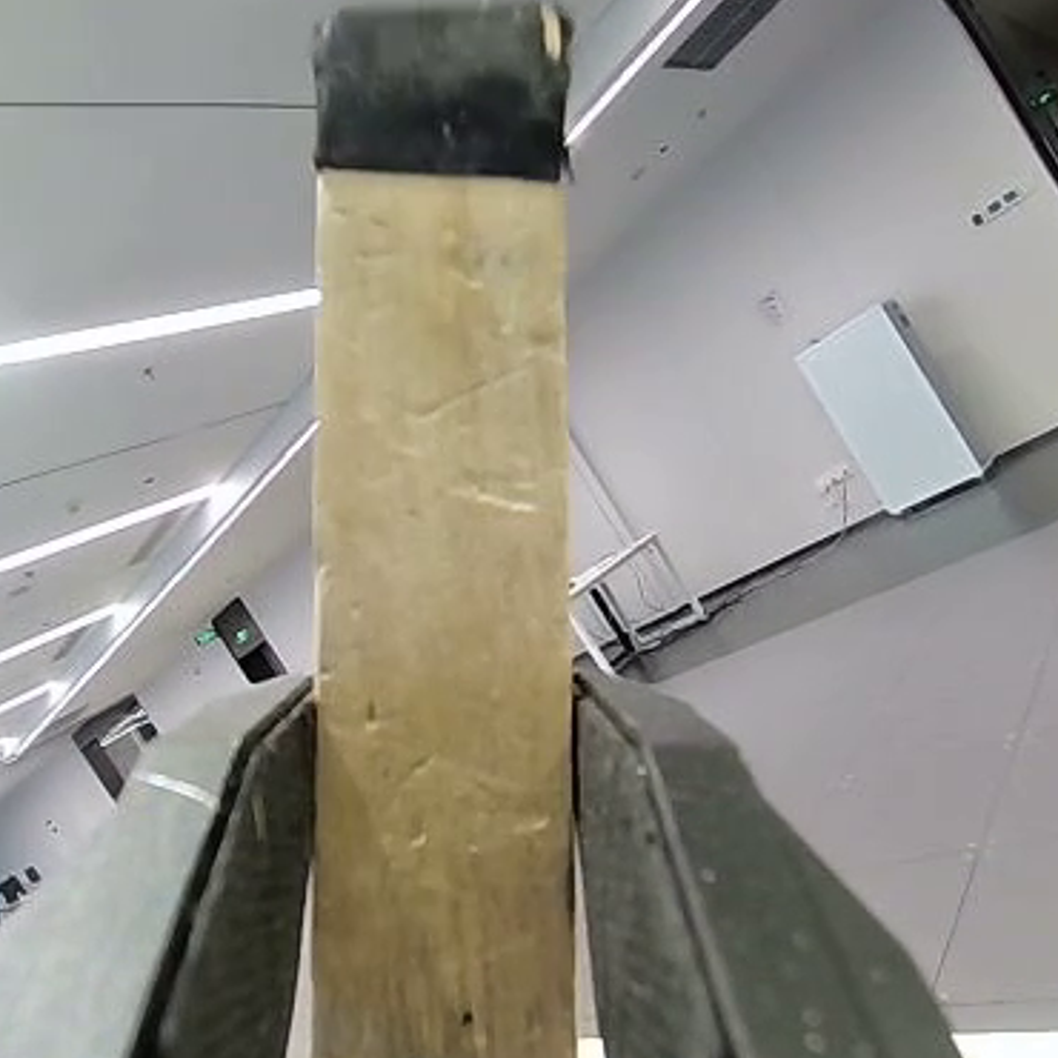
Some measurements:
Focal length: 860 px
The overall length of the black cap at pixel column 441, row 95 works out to 1.1 inches.
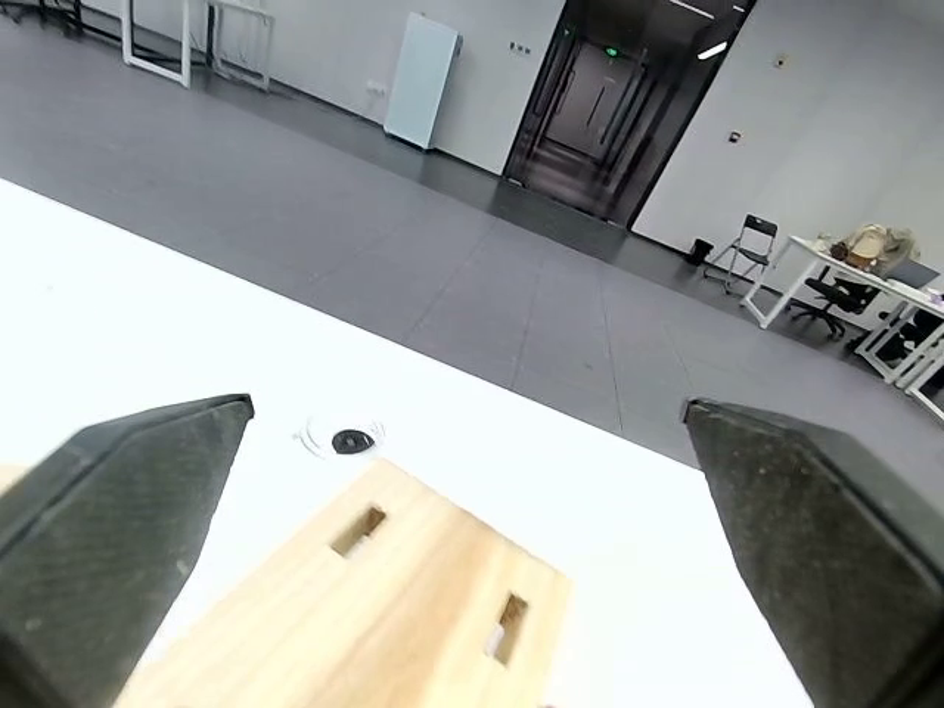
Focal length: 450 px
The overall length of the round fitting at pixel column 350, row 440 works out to 2.7 inches.
